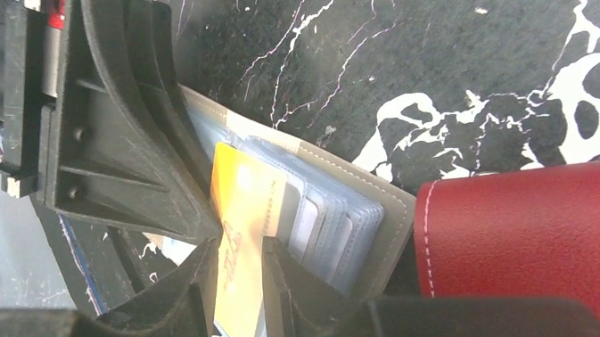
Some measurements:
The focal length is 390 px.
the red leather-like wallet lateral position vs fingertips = Right by 2.6 in.
